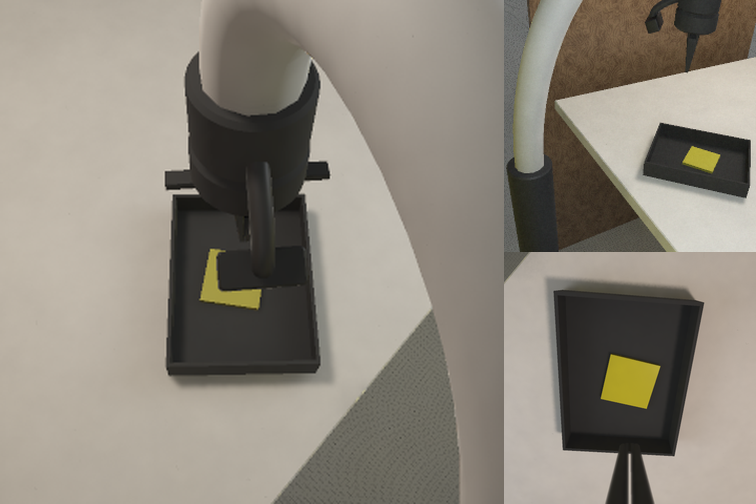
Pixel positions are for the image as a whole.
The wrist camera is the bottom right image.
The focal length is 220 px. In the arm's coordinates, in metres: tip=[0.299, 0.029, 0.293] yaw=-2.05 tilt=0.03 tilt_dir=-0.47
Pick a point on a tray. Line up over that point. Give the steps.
Tray: pixel (628, 337)
Where the gripper would land: (629, 337)
Gap right in the image ≈ 0.000 m
Gap up in the image ≈ 0.000 m
Image right, in the arm's axes = (cos(yaw), sin(yaw)) = (cos(-2.05), sin(-2.05)) = (-0.461, -0.887)
Image up, in the arm's axes = (-sin(yaw), cos(yaw)) = (0.887, -0.461)
Move = gap right × image right + gap up × image up = 0.000 × (-0.461, -0.887) + 0.000 × (0.887, -0.461) = (0.000, 0.000) m
New position = tip + move = (0.299, 0.029) + (0.000, 0.000) = (0.299, 0.029) m
Distance to move = √(0.000² + 0.000²) = 0.000 m
Lined up before moving (within 0.02 m)? 0.000 < 0.02, so yes
